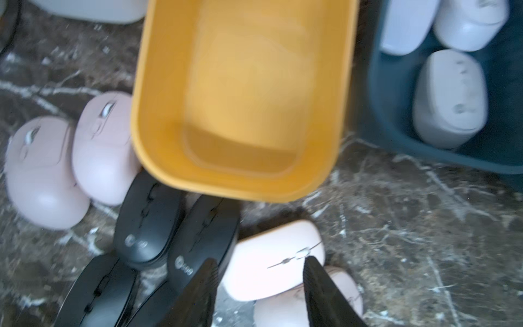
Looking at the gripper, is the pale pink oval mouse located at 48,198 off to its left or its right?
Left, that's it.
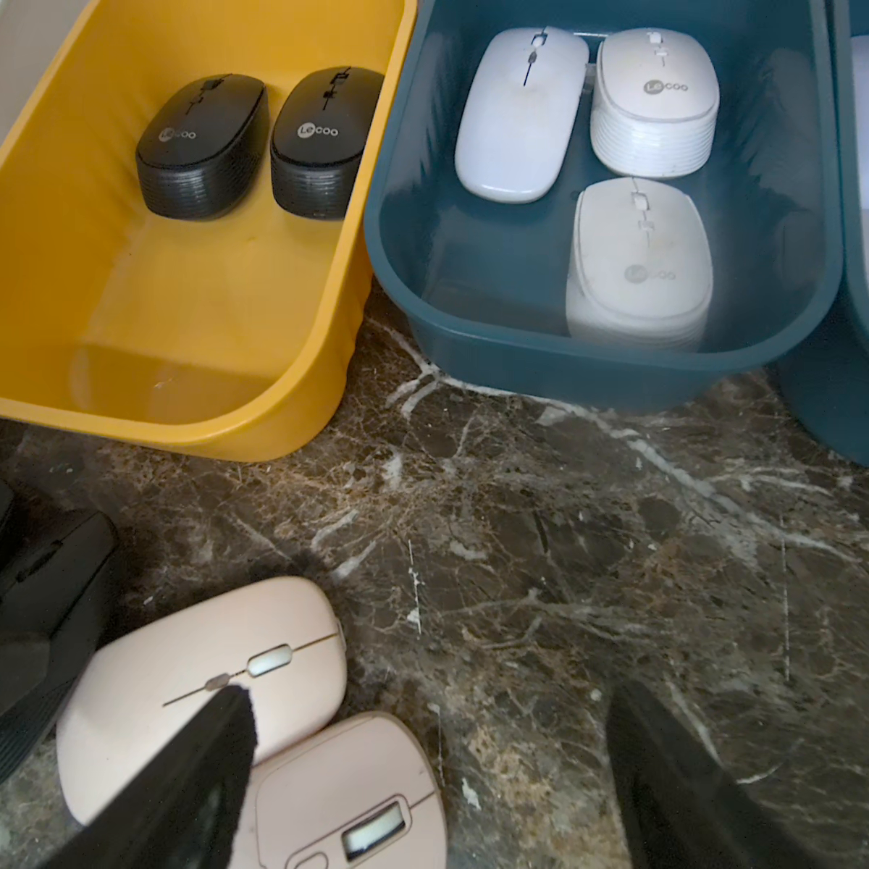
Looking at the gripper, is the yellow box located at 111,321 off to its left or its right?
Left, that's it.
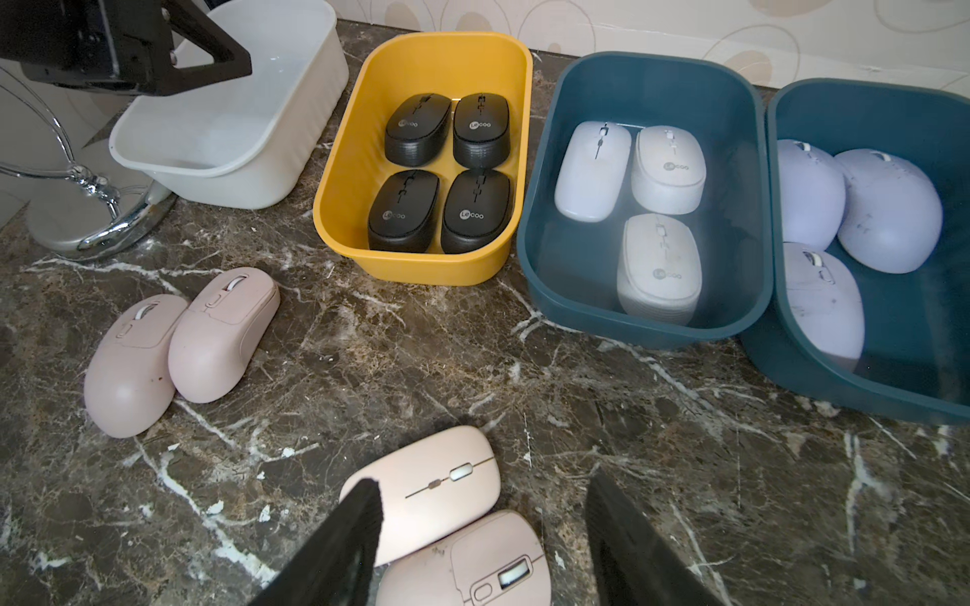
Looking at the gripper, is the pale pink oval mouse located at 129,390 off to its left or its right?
Left, that's it.
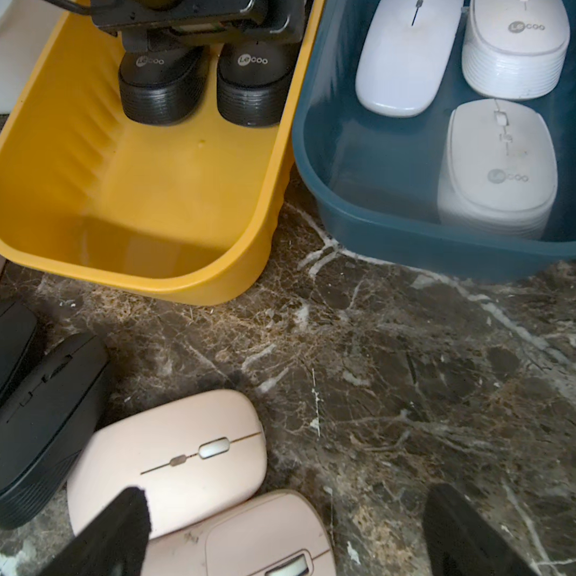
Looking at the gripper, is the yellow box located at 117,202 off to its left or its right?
Left, that's it.
